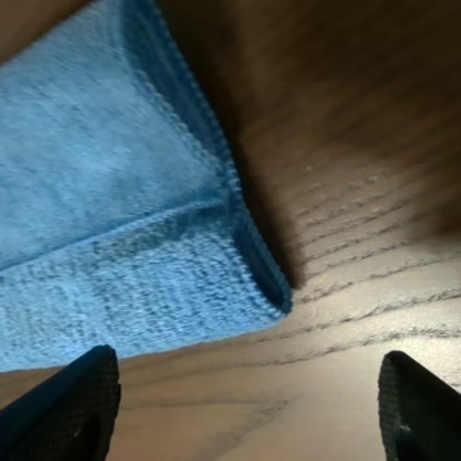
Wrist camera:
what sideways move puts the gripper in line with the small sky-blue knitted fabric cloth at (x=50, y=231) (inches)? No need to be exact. Approximately 3 inches left.
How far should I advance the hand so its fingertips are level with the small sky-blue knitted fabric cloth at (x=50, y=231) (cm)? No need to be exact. Looks like 7 centimetres.
